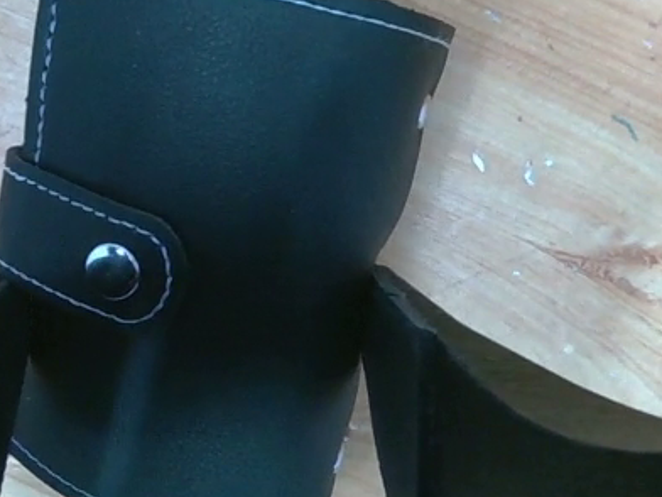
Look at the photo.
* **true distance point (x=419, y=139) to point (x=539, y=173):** 3 cm
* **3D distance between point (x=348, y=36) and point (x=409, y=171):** 3 cm
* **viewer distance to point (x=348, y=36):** 11 cm
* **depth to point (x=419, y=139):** 14 cm
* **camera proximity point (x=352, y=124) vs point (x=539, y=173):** point (x=352, y=124)
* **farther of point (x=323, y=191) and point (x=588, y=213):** point (x=588, y=213)
